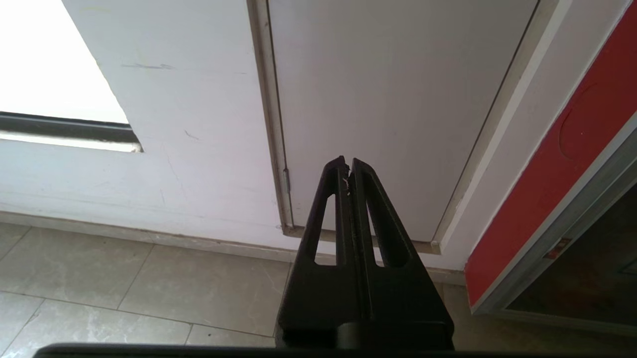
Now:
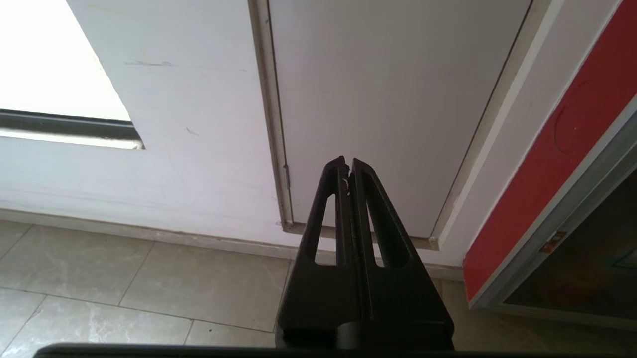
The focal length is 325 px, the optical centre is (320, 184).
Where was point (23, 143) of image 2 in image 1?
[20, 146]
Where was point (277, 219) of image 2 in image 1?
[278, 222]
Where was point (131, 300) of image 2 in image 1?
[129, 303]
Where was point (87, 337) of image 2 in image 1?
[86, 341]
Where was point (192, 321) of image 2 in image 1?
[191, 325]
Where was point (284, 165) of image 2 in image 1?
[284, 169]
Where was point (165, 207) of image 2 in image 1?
[164, 210]
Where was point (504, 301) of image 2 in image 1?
[507, 307]
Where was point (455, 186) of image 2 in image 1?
[457, 190]
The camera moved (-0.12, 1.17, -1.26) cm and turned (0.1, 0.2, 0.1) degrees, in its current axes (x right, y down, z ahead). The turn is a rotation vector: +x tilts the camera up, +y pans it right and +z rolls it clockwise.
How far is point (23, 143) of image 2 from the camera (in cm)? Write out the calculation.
Match in image 1: (20, 146)
Lens distortion: small
Corrected for the turn = (20, 146) rotated by (-0.1, -0.2, -0.1) degrees = (18, 147)
Parallax in x = 18 - 23 = -5 px, too small to triangulate
Estimated depth: about 104.4 cm
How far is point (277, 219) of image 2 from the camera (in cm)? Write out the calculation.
Match in image 1: (278, 222)
Lens distortion: small
Corrected for the turn = (278, 222) rotated by (-0.1, -0.2, -0.1) degrees = (277, 223)
Parallax in y = 223 - 219 = 4 px, too small to triangulate
Estimated depth: about 111.3 cm
